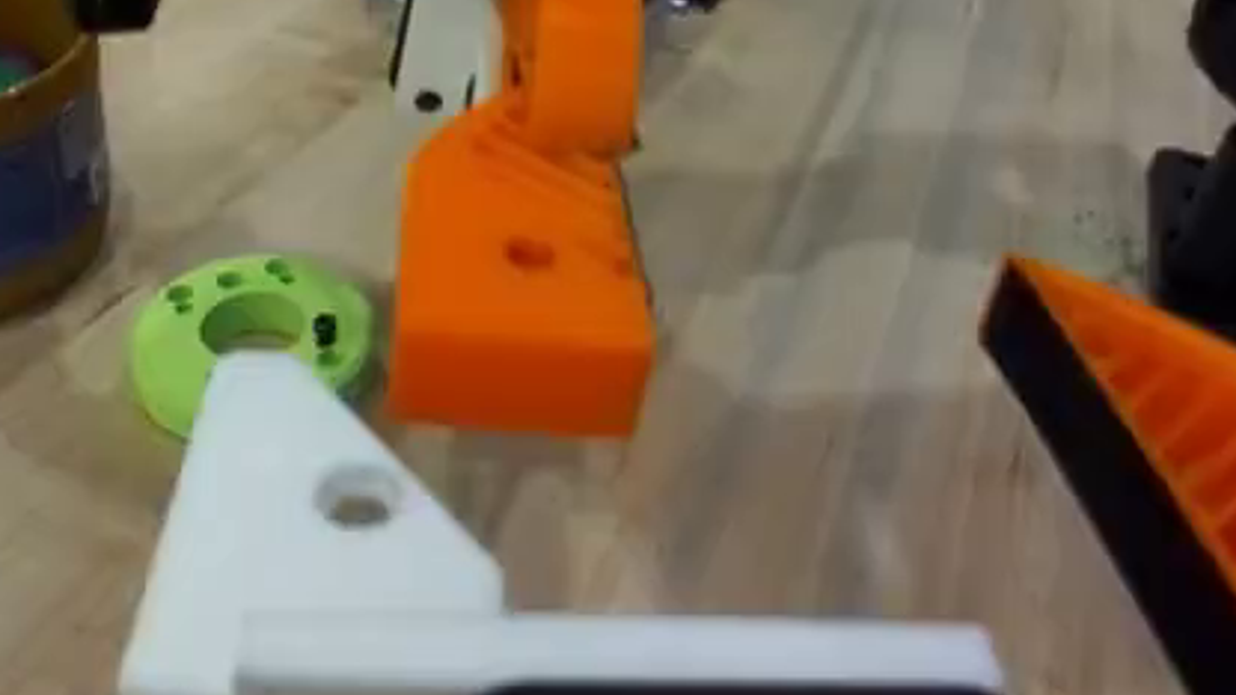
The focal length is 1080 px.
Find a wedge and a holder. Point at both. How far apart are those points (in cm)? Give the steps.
Wedge: at (518, 283), depth ≈ 16.0 cm
Holder: at (173, 354), depth ≈ 38.2 cm
Gap in the image plane ≈ 12.2 cm
Depth gap = 38.2 − 16.0 = 22.2 cm
Straight-line distance = √(gap in the image plane² + depth gap²) = √(12.2² + 22.2²) = 25.3 cm
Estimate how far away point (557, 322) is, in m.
0.154
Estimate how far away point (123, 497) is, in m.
0.356
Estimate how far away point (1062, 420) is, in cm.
18.4
